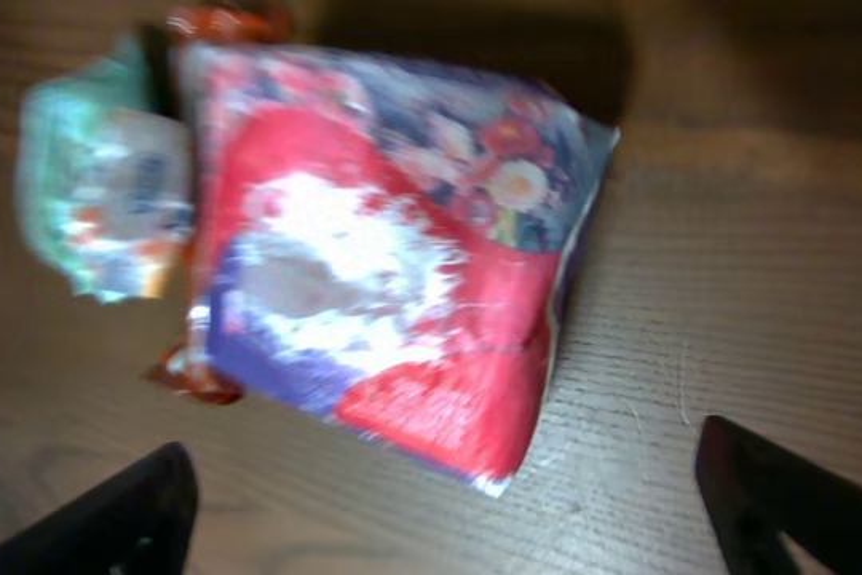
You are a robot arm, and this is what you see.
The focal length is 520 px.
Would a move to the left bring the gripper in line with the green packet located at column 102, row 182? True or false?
True.
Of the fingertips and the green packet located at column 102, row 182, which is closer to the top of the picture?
The green packet located at column 102, row 182.
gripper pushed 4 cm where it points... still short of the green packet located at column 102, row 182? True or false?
True.
